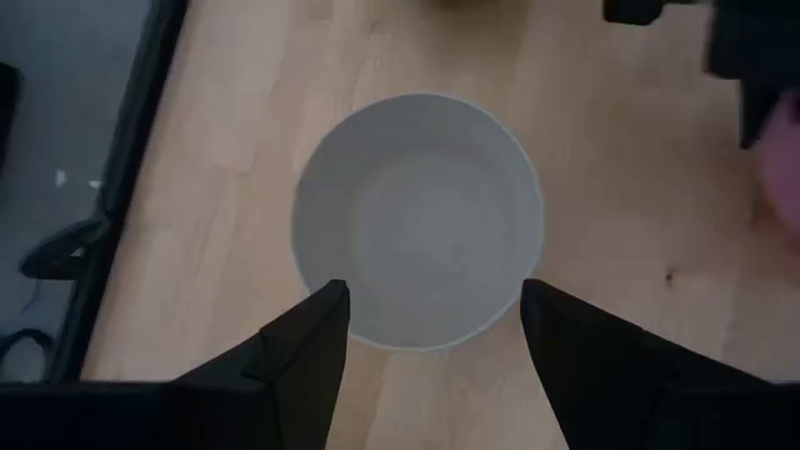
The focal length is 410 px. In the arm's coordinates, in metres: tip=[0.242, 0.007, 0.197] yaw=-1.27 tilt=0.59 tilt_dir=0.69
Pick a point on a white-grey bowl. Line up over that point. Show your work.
White-grey bowl: pixel (419, 218)
Where the gripper would land: (482, 304)
Gap right in the image ≈ -0.048 m
Gap up in the image ≈ 0.067 m
Image right, in the arm's axes = (cos(yaw), sin(yaw)) = (cos(-1.27), sin(-1.27)) = (0.296, -0.955)
Image up, in the arm's axes = (-sin(yaw), cos(yaw)) = (0.955, 0.296)
Move = gap right × image right + gap up × image up = -0.048 × (0.296, -0.955) + 0.067 × (0.955, 0.296) = (0.050, 0.066) m
Goal = tip + move = (0.242, 0.007) + (0.050, 0.066) = (0.292, 0.073) m
Distance to move = √(0.050² + 0.066²) = 0.083 m
Lined up already (within 0.02 m)? 0.083 ≥ 0.02, so no
